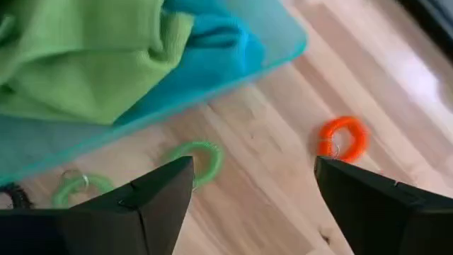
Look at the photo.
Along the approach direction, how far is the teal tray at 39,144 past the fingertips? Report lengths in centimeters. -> 8.1
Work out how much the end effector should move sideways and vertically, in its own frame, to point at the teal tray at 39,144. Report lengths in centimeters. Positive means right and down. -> [-17.3, 2.6]
